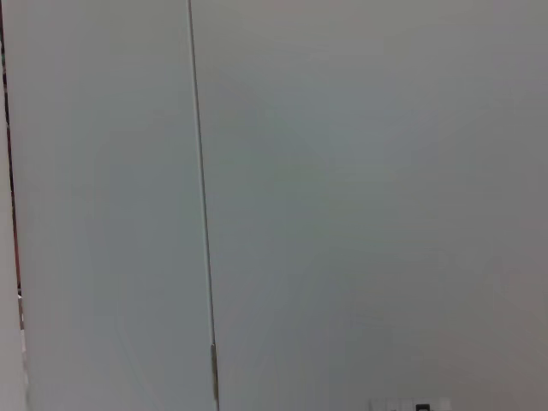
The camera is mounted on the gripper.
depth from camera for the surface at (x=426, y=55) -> about 31 centimetres
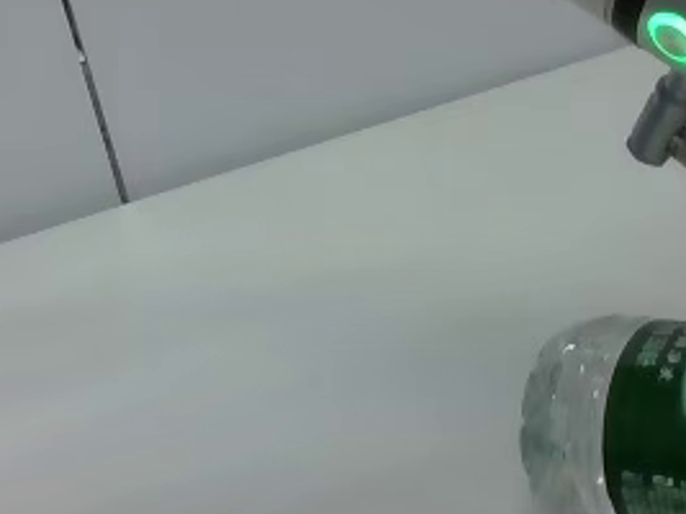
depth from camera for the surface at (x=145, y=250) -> about 79 centimetres
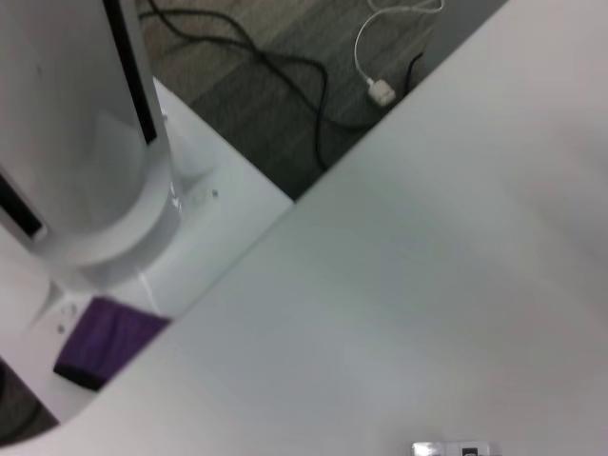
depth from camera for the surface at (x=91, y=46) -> about 46 centimetres
